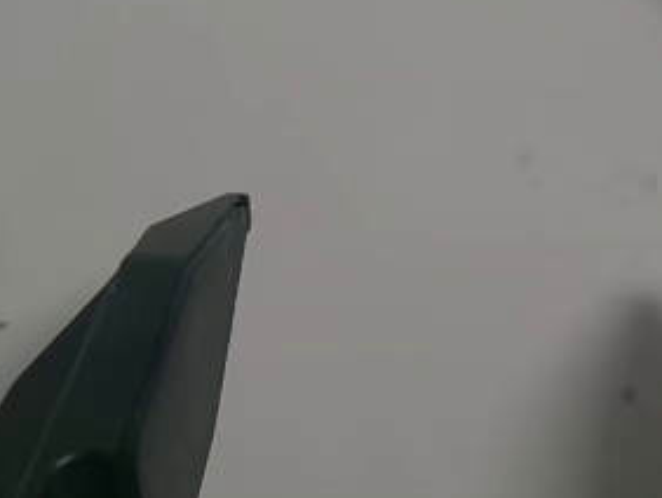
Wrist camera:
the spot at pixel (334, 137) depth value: 7.8 in
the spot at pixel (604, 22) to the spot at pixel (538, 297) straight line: 2.9 in
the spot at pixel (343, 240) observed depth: 7.1 in
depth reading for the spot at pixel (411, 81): 8.0 in
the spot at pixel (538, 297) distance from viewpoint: 6.3 in
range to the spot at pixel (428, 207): 7.1 in
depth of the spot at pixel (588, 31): 7.8 in
